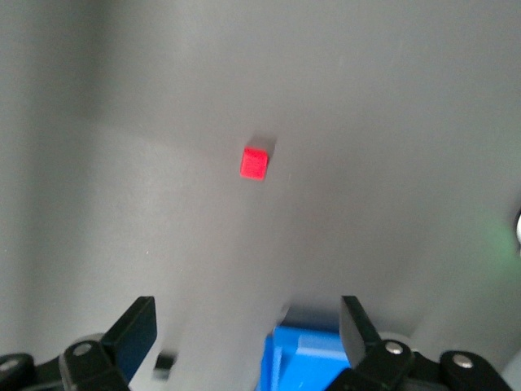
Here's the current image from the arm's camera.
Prompt: Teleop here, how wide is the red cube so I can set the jaws? Use centimeters.
Response: ~3.8 cm

